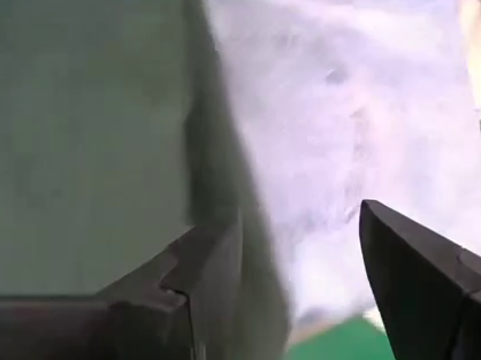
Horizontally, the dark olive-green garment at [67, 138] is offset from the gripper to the left.
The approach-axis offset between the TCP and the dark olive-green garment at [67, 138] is 12 cm.
